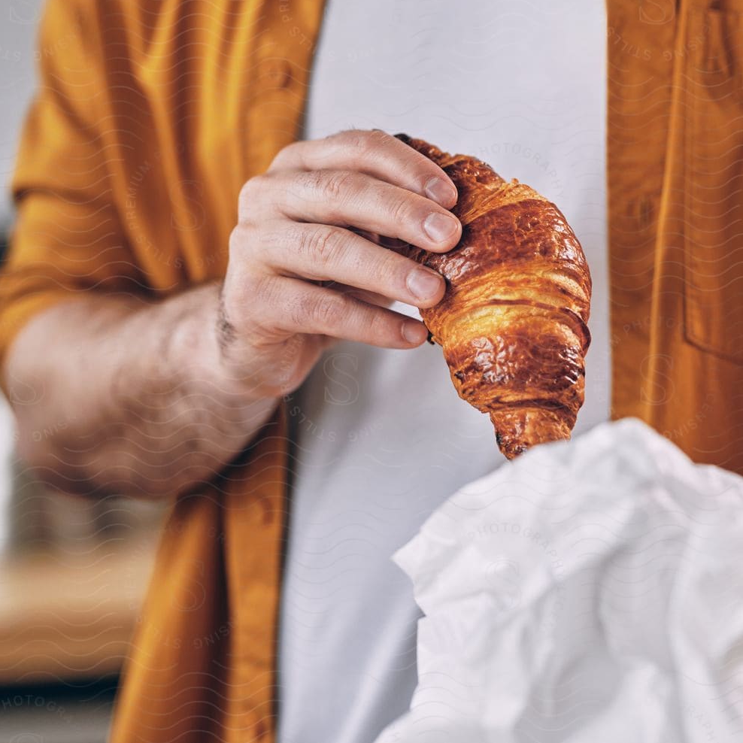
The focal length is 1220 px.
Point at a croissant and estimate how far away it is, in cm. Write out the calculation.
Pixel: (510, 306)
Edges: (477, 159), (537, 444)
Span in the image = √((537 − 477)² + (444 − 159)²) = 291 px
True span ≈ 10.3 cm
Distance from the camera = focal length × true span ÷ span in the image = 1220 × 10.3 ÷ 291 = 43.2 cm
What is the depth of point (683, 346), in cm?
57.1
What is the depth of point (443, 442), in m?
0.57
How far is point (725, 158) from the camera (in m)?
0.57
